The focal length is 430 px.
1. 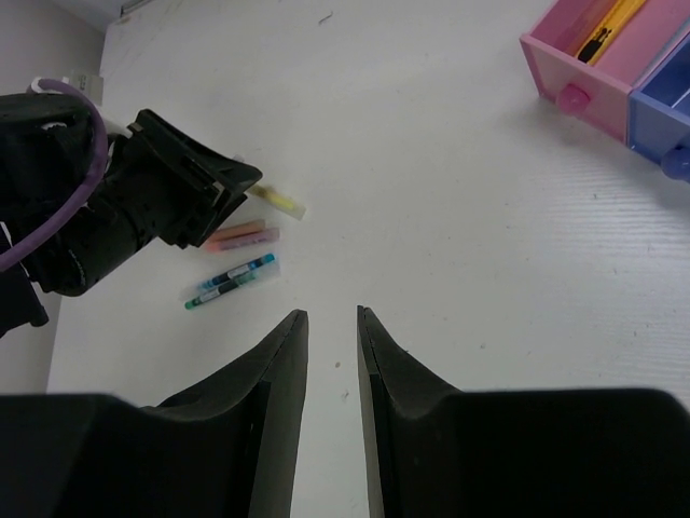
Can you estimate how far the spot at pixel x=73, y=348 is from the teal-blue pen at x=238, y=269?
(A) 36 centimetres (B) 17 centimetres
(A)
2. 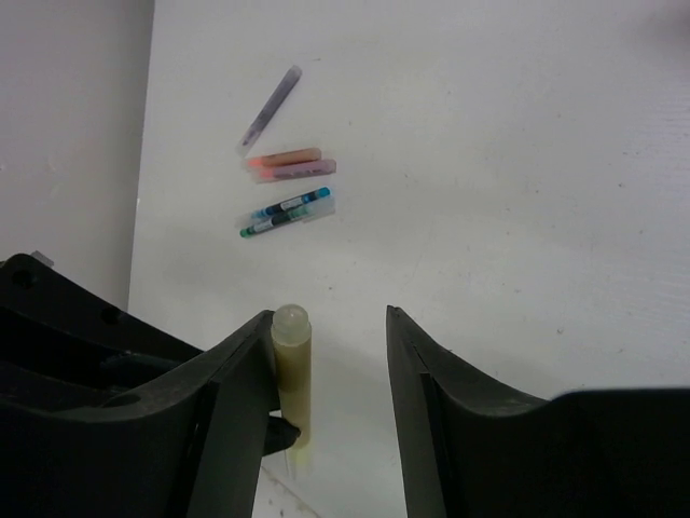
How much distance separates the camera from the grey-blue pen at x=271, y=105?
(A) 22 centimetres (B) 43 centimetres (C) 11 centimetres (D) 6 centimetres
(B)
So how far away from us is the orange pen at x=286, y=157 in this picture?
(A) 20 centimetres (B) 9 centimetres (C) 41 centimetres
(C)
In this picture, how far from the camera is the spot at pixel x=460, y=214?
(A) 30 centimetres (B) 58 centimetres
(A)
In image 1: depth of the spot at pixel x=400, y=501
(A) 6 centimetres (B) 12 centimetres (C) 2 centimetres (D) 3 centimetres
(A)
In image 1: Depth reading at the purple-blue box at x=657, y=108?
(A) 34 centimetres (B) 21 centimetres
(B)
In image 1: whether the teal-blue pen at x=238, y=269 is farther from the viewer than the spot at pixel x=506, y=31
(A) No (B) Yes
(B)
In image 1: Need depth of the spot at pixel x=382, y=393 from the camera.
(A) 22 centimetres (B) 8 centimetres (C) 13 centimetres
(B)
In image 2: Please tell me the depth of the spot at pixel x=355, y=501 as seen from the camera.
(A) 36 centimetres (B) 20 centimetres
(A)
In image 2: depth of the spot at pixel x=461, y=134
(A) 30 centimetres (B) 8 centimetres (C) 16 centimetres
(A)
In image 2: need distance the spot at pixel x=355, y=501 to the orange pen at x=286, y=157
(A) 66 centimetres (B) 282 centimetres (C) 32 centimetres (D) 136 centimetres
(C)
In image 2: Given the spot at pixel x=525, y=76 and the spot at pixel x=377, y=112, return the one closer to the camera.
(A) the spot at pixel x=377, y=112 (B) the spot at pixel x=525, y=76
(B)
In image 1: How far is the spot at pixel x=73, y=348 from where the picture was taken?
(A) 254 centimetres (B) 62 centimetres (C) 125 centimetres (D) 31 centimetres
(B)
